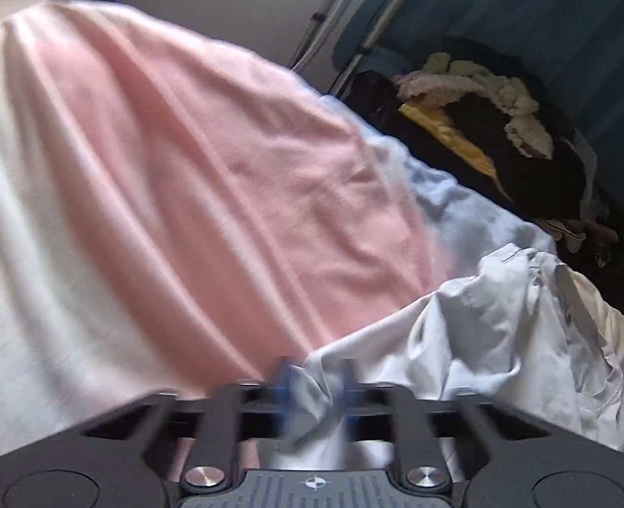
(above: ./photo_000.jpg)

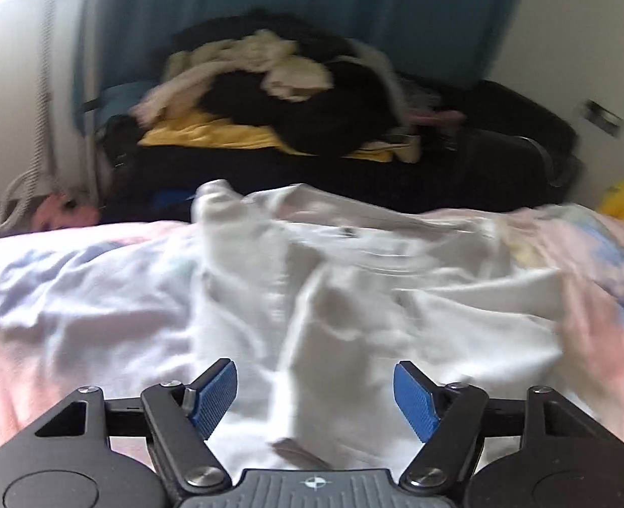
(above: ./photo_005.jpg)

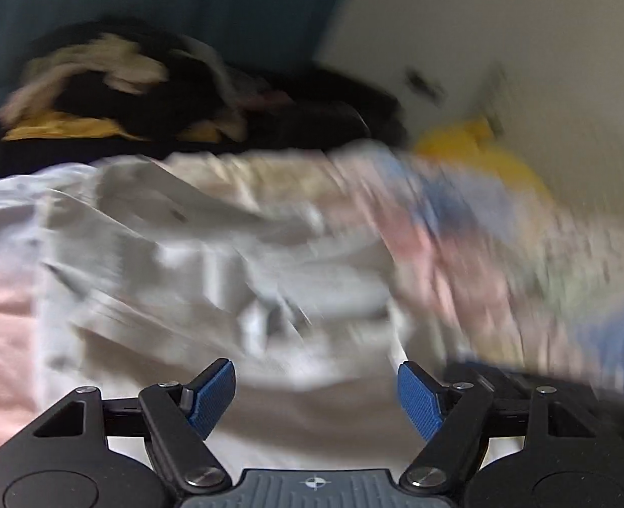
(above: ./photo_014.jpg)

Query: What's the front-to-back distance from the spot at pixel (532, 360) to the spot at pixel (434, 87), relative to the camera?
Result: 1.044 meters behind.
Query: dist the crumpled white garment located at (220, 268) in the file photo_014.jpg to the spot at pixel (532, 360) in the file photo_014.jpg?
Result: About 0.413 meters, straight-line.
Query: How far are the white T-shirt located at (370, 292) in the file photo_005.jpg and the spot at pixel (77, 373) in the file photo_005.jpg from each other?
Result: My estimate is 0.223 meters.
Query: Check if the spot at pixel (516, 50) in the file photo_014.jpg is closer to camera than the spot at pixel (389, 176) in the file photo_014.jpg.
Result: Nope.
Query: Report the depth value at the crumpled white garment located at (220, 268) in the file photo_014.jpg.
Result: Roughly 0.294 meters from the viewpoint.
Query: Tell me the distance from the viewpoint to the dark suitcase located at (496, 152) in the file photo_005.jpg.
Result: I'd say 0.912 meters.
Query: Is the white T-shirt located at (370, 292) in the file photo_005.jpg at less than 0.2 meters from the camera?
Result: Nope.
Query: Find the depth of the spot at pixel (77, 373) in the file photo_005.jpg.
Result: It's about 0.183 meters away.
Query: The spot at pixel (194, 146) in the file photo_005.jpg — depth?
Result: Approximately 0.792 meters.
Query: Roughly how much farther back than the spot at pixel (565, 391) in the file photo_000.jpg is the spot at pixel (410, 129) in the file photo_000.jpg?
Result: 0.634 meters behind.
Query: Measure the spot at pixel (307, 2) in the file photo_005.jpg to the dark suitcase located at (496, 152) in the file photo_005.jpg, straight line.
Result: It comes to 0.808 meters.
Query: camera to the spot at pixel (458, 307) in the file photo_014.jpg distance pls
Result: Estimated at 0.445 meters.
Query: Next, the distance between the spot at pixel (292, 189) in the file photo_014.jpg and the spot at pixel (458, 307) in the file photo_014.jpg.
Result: Somewhere around 0.282 meters.
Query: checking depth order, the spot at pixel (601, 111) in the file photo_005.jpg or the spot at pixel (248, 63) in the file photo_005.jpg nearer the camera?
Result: The closer one is the spot at pixel (248, 63) in the file photo_005.jpg.
